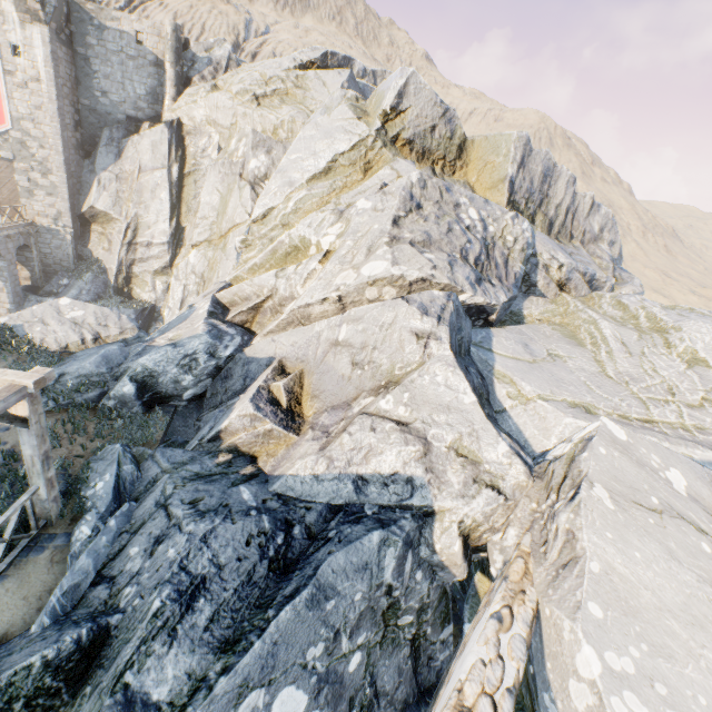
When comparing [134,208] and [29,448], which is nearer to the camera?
[29,448]

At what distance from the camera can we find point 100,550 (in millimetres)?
5789

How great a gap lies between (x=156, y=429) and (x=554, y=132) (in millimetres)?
74571

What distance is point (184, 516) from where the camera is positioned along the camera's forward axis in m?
5.44

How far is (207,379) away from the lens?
34.3ft

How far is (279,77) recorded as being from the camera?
972 inches

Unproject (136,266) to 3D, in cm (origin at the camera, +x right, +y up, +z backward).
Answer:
(-1599, 652, -2591)

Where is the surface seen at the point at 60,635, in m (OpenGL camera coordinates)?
(-3.53, -3.35, -4.26)

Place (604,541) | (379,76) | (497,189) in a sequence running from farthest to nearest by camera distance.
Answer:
(379,76) → (497,189) → (604,541)

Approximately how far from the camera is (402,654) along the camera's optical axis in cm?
525

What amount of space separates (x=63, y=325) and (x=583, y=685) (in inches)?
625

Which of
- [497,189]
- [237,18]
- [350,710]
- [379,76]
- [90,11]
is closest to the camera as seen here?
[350,710]

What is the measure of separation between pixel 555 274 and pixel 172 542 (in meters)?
17.0

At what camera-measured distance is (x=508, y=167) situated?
57.3 feet

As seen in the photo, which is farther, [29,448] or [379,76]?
[379,76]

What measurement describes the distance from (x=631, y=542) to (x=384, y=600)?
3.08 meters

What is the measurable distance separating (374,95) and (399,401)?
20.2m

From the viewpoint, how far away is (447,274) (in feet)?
32.8

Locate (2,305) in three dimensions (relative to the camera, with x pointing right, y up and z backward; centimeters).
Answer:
(-2451, 351, -2470)

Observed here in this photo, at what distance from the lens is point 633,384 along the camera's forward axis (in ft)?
29.0

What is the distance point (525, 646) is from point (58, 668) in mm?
5096

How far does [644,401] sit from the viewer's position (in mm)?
8094

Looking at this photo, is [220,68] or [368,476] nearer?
[368,476]
